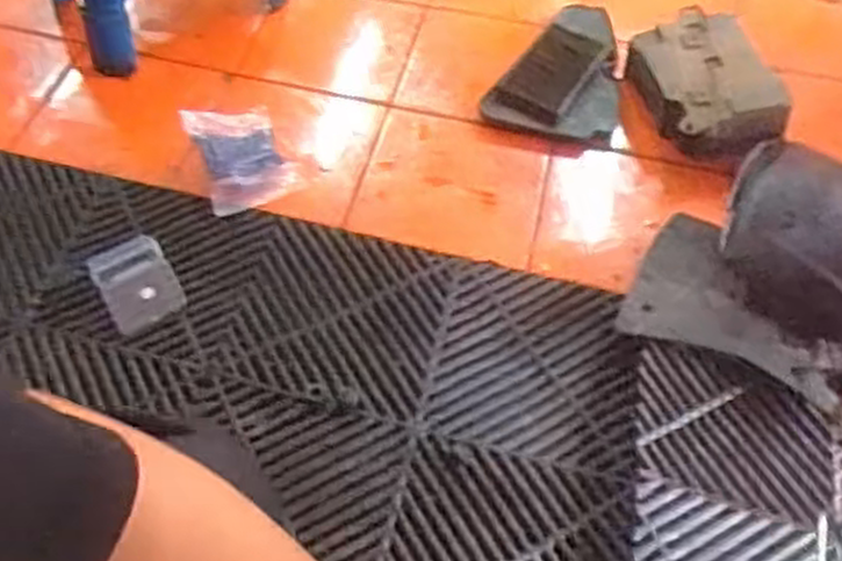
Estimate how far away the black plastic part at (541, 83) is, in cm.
112.3
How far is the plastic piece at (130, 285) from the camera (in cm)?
90.8
